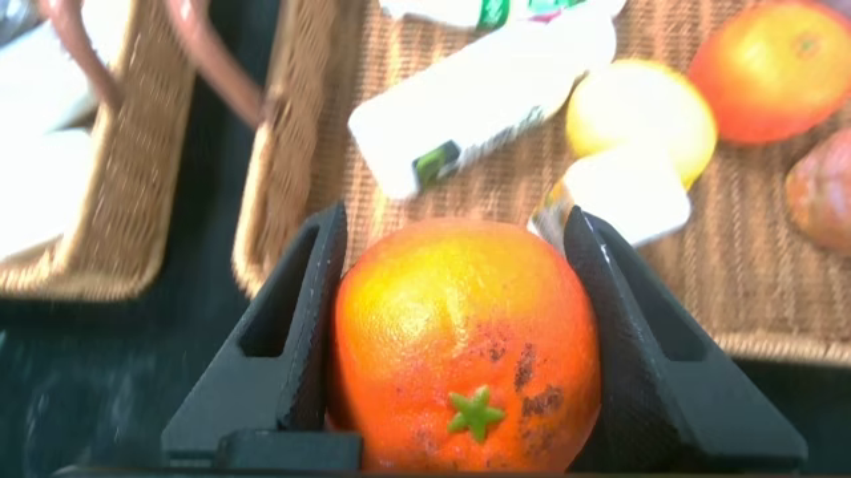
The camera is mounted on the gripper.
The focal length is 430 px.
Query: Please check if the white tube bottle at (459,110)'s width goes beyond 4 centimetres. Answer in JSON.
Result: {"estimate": true}
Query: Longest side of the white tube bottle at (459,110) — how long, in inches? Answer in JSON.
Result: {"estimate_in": 6.1}
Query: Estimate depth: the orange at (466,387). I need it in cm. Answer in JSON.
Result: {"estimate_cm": 8.1}
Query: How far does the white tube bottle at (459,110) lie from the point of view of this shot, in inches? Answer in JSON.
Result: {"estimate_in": 8.8}
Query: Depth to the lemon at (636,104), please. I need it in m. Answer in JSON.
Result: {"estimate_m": 0.210}
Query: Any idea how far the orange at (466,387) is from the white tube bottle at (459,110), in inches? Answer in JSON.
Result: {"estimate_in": 6.7}
